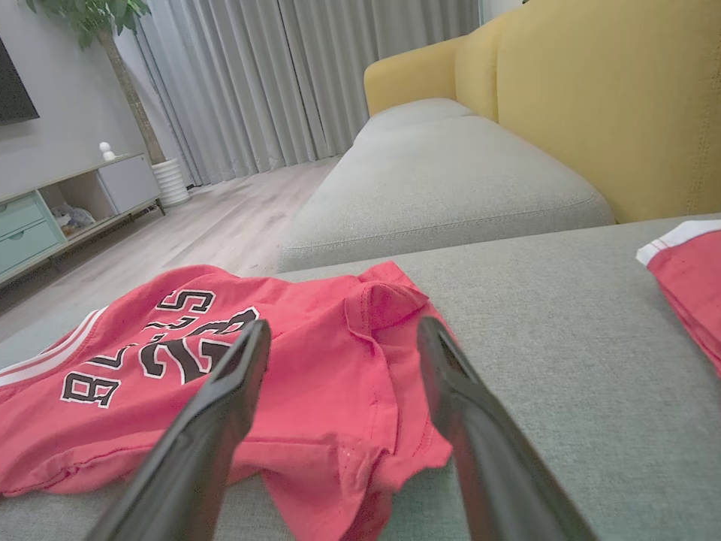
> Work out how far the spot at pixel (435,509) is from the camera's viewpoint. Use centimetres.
The camera is 16.0cm from the spot at pixel (435,509).
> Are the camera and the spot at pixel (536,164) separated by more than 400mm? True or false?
true
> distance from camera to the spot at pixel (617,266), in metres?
Looks like 0.306m.
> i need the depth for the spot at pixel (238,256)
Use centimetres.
It's about 169.6cm away.
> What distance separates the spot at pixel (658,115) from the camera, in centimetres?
I'd estimate 52.1cm.
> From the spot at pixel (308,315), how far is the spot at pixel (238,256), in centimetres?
approx 152.0cm
